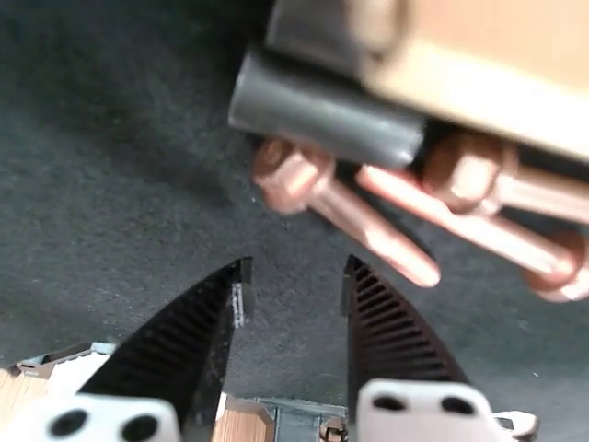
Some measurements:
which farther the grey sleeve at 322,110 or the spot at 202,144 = the spot at 202,144
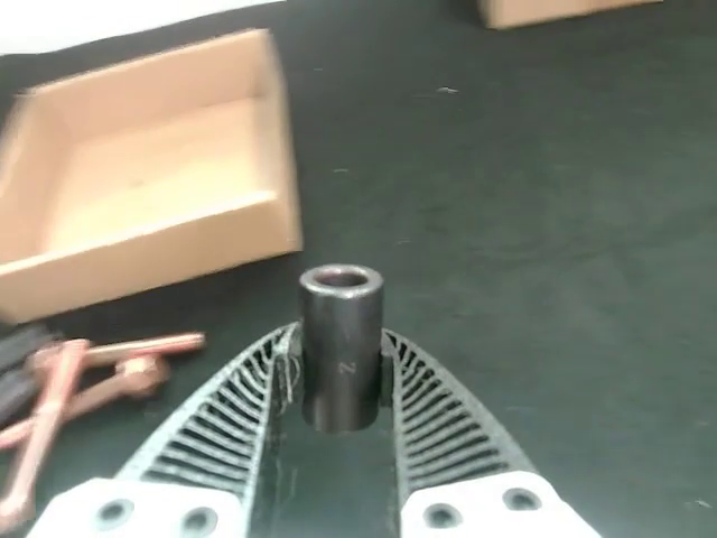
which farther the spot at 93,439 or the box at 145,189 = the box at 145,189
